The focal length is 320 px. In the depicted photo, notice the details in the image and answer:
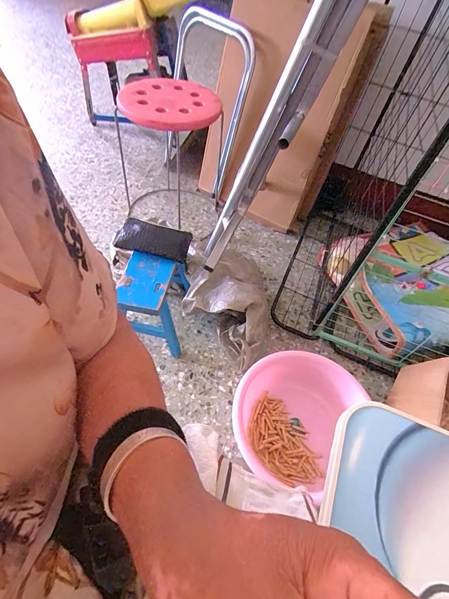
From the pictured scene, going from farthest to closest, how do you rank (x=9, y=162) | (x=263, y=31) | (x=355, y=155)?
(x=355, y=155), (x=263, y=31), (x=9, y=162)

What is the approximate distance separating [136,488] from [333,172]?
4.660 ft

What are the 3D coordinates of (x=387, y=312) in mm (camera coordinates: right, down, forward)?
(567, 43, 1106)

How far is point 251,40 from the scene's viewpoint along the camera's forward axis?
44.78 inches

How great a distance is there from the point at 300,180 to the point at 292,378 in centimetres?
87.1

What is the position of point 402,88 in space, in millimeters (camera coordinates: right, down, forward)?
(604, -718, 1081)

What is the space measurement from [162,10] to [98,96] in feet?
3.037

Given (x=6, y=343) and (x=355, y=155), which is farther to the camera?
(x=355, y=155)

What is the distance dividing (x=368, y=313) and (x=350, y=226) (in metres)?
0.521

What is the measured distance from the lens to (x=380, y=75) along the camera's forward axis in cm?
125.3

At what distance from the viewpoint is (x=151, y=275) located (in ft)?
2.585

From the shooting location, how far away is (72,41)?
1558 millimetres

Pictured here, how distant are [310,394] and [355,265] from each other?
0.373 metres

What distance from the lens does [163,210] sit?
1.424 m

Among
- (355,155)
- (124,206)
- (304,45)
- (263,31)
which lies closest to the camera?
(304,45)

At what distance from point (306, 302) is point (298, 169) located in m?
0.574

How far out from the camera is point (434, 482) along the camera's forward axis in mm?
293

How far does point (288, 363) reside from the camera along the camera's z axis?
0.880 m

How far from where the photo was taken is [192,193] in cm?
160.3

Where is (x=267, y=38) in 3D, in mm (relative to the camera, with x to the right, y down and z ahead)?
(153, -925, 1128)

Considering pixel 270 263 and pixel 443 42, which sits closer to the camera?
pixel 443 42

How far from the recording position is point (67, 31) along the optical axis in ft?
5.071

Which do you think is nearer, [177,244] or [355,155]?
[177,244]
